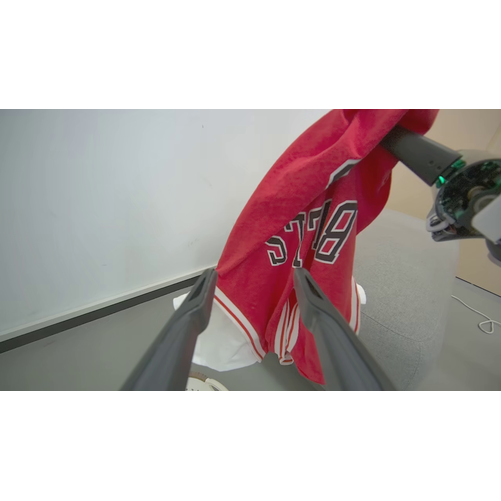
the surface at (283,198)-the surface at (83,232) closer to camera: the surface at (283,198)
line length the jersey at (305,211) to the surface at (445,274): 20.3 inches
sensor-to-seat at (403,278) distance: 17.2 inches
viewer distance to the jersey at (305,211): 6.5 inches
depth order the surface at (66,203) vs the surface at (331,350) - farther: the surface at (66,203)
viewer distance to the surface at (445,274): 17.5 inches
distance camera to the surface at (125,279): 25.1 inches
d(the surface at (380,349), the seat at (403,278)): 7.6 inches
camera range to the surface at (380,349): 13.7 inches
